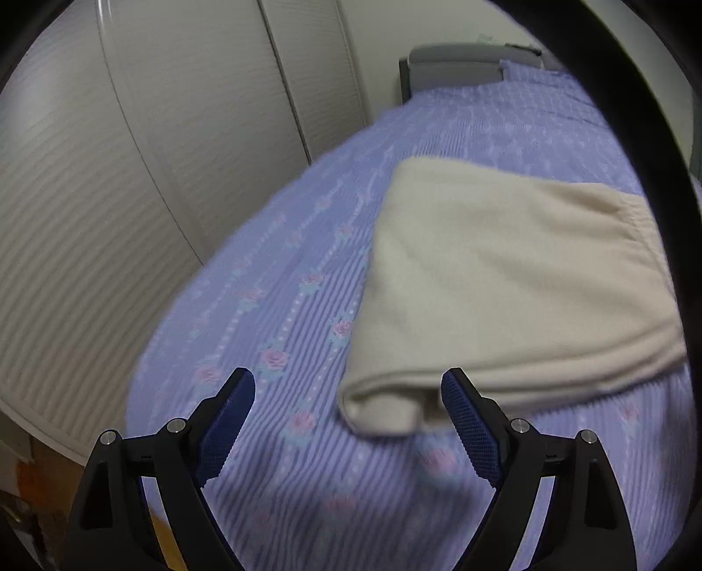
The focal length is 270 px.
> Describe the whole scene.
A bed with a purple, flower-patterned cover fills much of the view, with a grey headboard at the far end and a folded cream-coloured cloth item lying on top. Pale, ribbed panels stand along the left side. Two black gripper fingers with dark blue pads reach in from the bottom.
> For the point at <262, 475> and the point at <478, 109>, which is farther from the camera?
the point at <478, 109>
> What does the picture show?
A gripper's two black fingers are in front of a bed with a purple floral cover and a folded cream-coloured cloth item on it.
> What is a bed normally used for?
Sleeping or resting
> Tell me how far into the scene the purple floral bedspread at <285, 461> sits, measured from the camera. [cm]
about 15.0 centimetres
